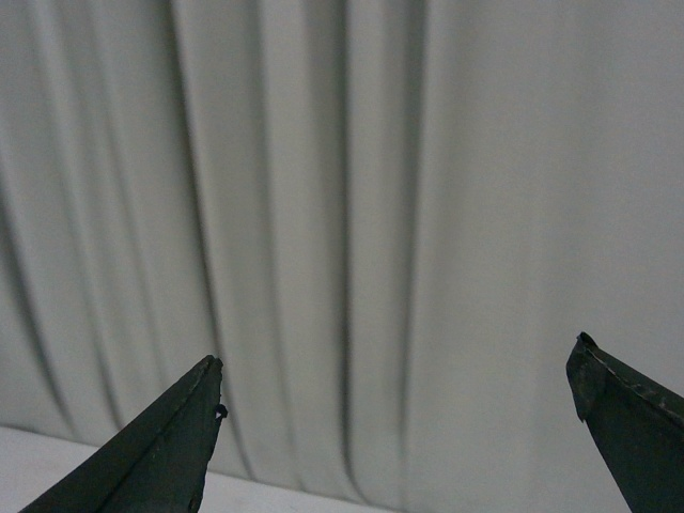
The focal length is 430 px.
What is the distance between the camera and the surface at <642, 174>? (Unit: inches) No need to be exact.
Somewhere near 13in.
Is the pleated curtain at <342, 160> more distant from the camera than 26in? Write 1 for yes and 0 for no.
0
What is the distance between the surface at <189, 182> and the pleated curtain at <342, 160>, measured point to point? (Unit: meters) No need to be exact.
Straight line: 0.17m.
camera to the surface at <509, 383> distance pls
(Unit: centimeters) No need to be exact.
Looks like 42cm.
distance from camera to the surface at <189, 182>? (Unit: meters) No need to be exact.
The depth is 0.45m.
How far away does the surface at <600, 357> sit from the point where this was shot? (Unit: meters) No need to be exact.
Depth: 0.09m.
